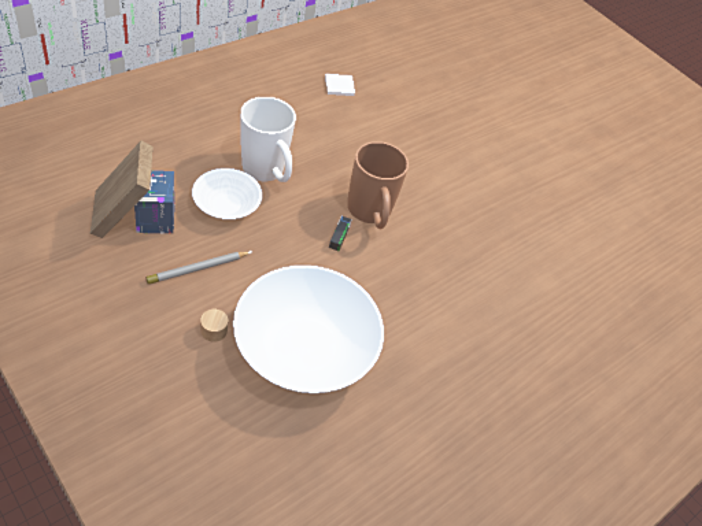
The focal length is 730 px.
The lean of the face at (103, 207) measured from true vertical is 34 deg.
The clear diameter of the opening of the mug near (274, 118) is 7.3 centimetres.
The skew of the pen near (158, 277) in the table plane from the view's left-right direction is 27 deg.
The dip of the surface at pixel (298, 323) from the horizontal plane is 2 deg.
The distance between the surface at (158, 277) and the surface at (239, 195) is 18.6 centimetres.
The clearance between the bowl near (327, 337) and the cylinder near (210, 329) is 2.0 centimetres.
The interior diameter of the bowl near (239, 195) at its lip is 8.9 centimetres.
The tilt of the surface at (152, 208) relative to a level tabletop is 89 deg.
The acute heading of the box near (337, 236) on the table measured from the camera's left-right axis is 73 deg.
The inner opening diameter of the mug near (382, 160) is 7.1 centimetres.
